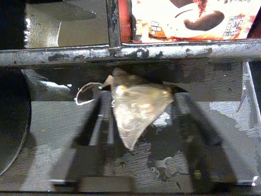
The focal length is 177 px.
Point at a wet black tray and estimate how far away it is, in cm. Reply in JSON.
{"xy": [225, 122], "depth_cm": 13.1}
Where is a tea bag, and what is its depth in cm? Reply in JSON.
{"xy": [139, 109], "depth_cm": 10.8}
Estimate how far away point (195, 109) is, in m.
0.13
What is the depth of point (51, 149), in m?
0.14
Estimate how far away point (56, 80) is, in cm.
13.8
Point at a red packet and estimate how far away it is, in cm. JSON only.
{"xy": [192, 19], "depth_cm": 9.8}
